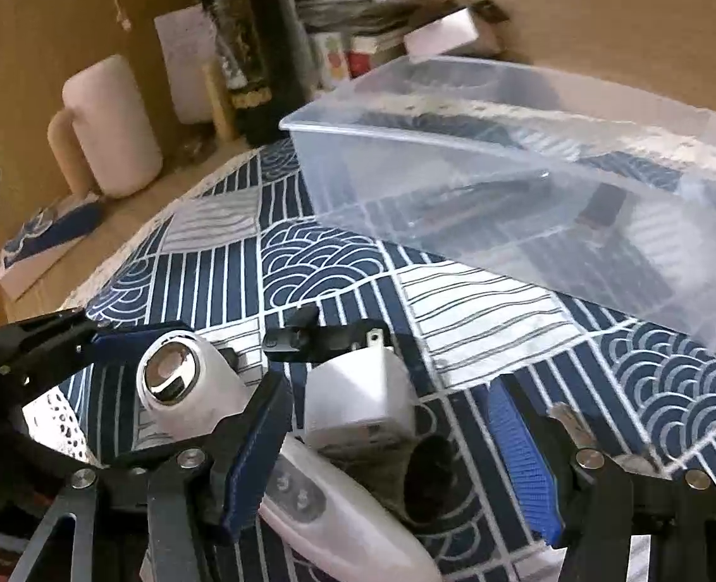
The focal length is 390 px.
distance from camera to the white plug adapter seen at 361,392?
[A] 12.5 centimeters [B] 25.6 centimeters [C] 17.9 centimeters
[A] 12.5 centimeters
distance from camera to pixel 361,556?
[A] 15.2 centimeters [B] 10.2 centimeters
[B] 10.2 centimeters
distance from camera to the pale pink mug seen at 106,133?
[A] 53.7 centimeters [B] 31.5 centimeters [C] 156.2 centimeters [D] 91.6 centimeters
[B] 31.5 centimeters
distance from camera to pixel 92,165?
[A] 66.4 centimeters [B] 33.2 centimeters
[B] 33.2 centimeters
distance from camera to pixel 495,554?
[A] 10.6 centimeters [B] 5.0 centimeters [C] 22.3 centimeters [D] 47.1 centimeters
[A] 10.6 centimeters
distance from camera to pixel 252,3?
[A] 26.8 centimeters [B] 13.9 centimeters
[A] 26.8 centimeters
